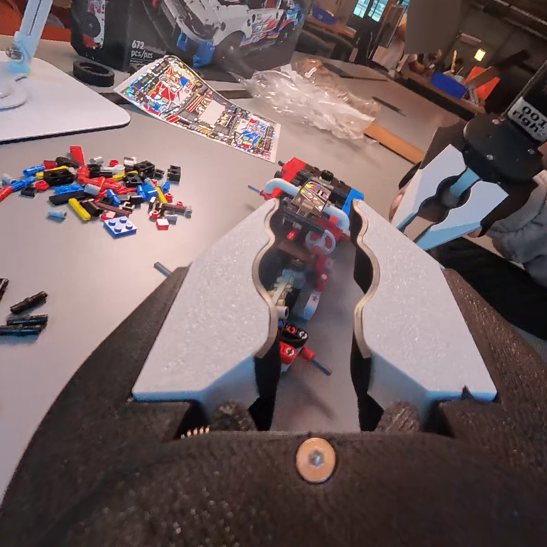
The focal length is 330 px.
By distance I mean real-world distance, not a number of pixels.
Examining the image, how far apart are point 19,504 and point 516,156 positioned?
0.336 m

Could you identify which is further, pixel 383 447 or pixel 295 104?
pixel 295 104

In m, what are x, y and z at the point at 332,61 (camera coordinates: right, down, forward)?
(0.236, -0.848, 1.199)

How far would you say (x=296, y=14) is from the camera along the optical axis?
60.7 centimetres

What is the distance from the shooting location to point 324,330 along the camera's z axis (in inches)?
10.16

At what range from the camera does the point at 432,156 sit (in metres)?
0.252

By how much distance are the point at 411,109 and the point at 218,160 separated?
3.171 feet

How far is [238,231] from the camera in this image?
11.1 centimetres

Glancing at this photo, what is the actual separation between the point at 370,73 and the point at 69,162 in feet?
4.991

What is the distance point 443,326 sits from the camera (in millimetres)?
74

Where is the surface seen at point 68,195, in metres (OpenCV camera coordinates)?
(-0.150, -0.062, 0.264)

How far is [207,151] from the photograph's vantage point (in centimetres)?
39.4

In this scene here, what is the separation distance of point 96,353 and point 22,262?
181mm

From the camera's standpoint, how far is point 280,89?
543mm

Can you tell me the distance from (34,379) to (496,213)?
1.012 feet

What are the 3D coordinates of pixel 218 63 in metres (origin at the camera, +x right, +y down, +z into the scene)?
(-0.097, -0.379, 0.568)

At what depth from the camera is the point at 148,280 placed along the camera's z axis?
23.9 cm

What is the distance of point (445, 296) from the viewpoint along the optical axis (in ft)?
0.267

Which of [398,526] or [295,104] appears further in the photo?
[295,104]
